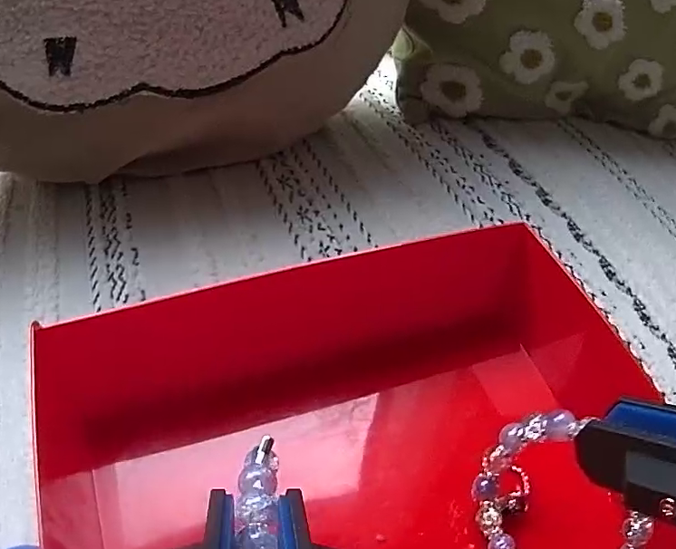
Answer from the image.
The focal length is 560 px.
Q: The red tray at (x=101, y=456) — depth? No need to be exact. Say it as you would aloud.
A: Nineteen centimetres.
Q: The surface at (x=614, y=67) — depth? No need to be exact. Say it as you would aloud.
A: Thirty-nine centimetres.
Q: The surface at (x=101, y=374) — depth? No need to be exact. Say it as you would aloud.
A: Nineteen centimetres.
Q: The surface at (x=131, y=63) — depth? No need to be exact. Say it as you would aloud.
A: Twenty-six centimetres.
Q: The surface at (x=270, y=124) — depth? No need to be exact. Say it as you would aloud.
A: Thirty-three centimetres.
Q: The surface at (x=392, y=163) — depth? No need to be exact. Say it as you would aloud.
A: Thirty-six centimetres.
